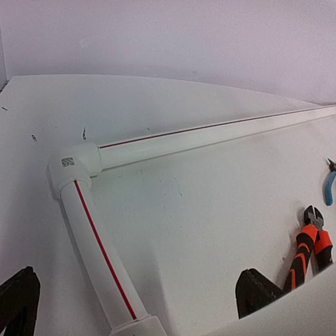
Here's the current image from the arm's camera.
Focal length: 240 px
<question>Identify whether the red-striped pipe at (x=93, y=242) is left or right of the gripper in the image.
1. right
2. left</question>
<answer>2</answer>
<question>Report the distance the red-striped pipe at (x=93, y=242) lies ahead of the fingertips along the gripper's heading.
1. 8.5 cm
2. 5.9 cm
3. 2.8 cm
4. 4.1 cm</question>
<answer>2</answer>
